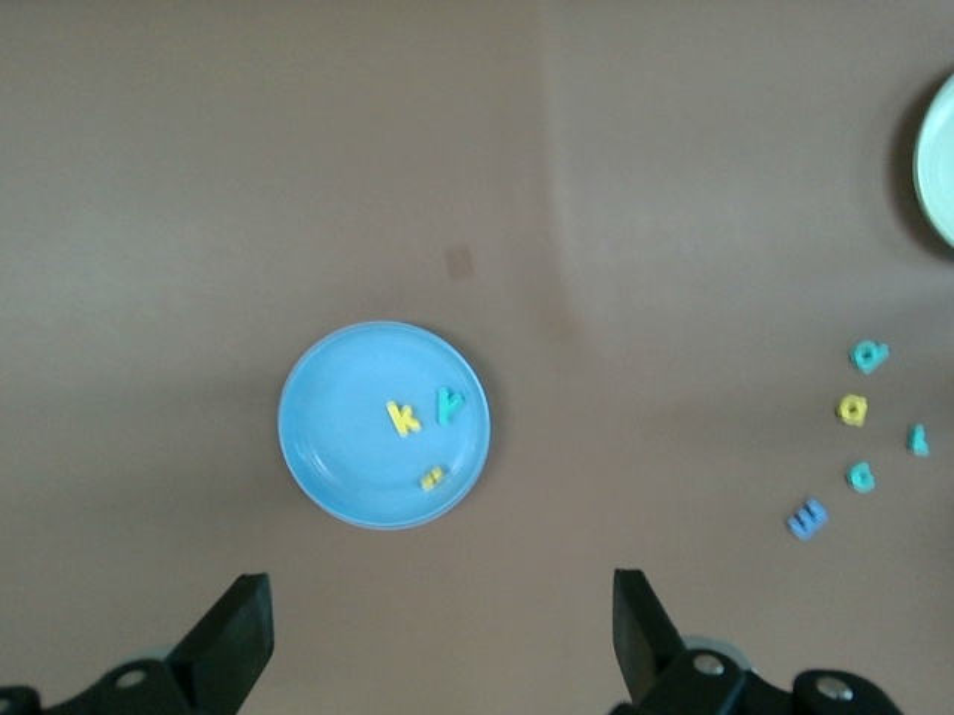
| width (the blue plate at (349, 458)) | 19.8 centimeters |
